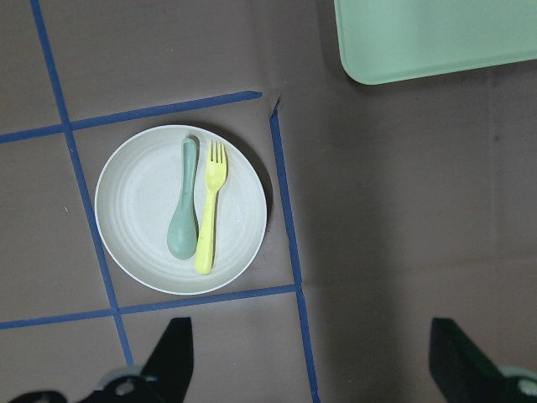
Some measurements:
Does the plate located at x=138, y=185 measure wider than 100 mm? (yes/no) yes
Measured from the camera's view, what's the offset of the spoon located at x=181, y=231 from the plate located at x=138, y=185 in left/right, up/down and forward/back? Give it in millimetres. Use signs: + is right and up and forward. [52, -56, -2]
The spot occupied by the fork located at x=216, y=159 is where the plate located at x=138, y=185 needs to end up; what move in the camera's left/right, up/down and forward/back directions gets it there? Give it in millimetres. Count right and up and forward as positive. [97, 28, -22]
